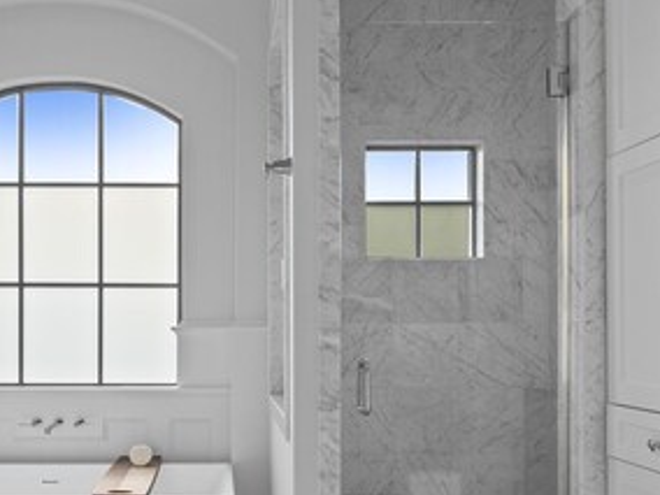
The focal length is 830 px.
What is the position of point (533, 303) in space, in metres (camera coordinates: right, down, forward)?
(0.61, 0.18, 2.62)

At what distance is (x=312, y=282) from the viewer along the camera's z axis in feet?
7.78

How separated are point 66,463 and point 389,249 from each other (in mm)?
1826

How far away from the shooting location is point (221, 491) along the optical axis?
125 inches

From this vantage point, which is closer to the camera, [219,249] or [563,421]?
[563,421]

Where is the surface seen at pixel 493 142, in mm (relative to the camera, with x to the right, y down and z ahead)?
(496, -315, 2704)

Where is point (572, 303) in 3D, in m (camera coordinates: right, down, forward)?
(0.69, 0.17, 2.49)

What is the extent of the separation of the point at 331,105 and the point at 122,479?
1.61 meters

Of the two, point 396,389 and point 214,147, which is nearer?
point 396,389

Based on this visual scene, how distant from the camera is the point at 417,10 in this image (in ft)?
9.08

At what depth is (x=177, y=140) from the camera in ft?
12.7

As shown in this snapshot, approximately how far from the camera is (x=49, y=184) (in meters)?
3.81

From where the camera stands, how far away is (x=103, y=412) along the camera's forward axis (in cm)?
352

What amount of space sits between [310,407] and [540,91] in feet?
3.85

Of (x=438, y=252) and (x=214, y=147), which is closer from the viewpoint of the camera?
(x=438, y=252)

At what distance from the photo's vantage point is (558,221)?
2571mm

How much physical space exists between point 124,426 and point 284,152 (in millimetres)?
1395

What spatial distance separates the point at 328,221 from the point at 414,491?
952 millimetres

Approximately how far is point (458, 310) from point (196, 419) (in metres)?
1.44

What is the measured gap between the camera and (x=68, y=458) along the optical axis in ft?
11.4

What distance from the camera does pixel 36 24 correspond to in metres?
3.70
